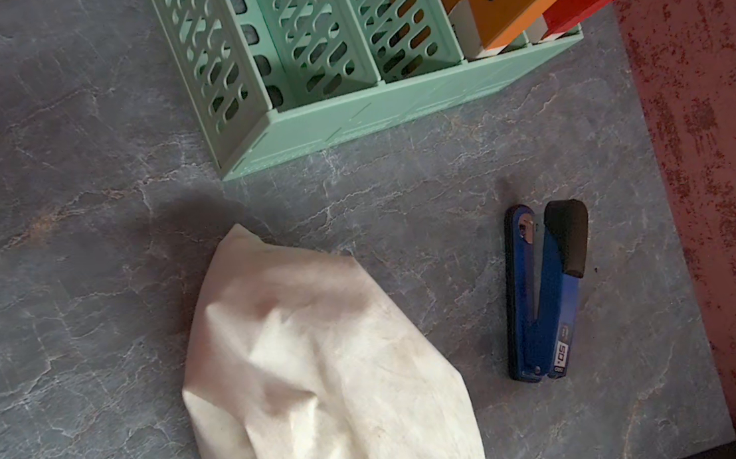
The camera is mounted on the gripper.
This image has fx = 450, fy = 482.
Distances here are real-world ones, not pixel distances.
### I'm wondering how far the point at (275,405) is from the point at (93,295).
It comes to 14.0 cm.

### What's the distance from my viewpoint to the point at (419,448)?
The point at (419,448) sits about 20.2 cm away.

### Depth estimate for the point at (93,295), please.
That's 23.7 cm.

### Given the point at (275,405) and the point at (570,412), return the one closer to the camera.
The point at (275,405) is closest.

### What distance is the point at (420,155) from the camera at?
42.4 cm from the camera.

